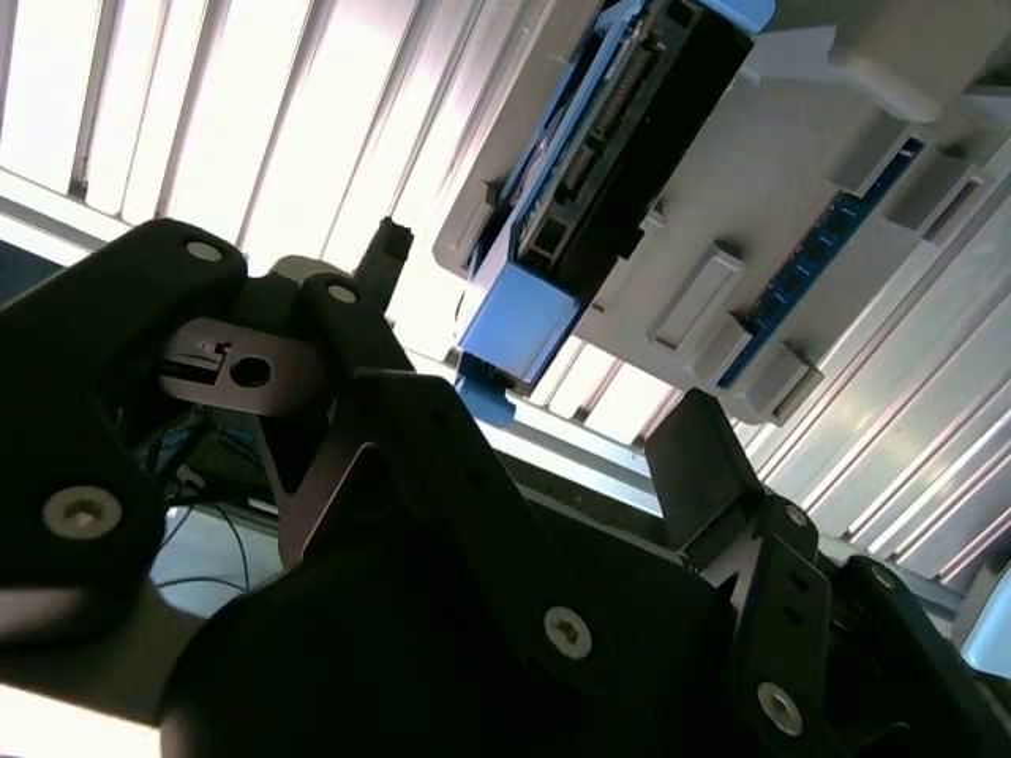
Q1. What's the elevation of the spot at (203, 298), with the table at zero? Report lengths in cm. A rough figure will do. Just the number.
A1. 22

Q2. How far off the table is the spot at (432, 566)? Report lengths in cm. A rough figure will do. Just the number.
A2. 25

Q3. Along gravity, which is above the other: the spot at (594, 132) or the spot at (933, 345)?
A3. spot at (594, 132)

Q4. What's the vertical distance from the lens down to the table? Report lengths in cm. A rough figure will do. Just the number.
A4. 30

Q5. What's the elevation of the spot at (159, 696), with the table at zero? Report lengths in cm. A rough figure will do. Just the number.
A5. 27

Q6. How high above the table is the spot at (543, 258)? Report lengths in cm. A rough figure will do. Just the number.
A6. 15

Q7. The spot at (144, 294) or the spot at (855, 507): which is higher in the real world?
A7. spot at (144, 294)

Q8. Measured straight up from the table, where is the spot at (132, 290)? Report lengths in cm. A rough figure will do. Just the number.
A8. 22

